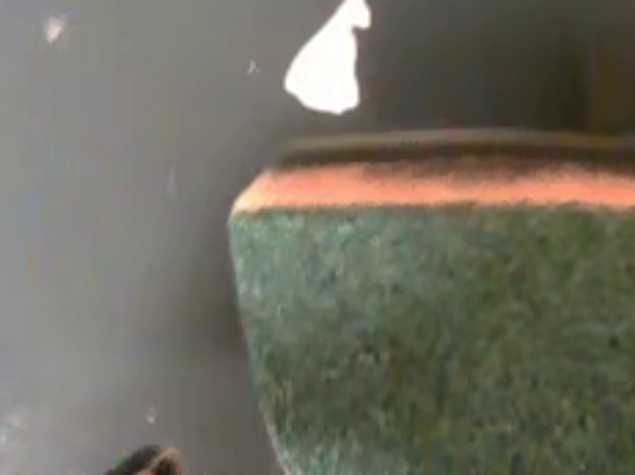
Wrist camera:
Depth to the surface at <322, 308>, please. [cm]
The surface at <322, 308> sits about 8.5 centimetres away.
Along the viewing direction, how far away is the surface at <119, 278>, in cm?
Around 11.9 centimetres.
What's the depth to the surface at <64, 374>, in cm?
Roughly 12.4 centimetres.
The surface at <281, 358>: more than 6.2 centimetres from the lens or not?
yes
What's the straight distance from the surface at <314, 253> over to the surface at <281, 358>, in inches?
Around 0.4 inches.
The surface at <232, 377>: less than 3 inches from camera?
no
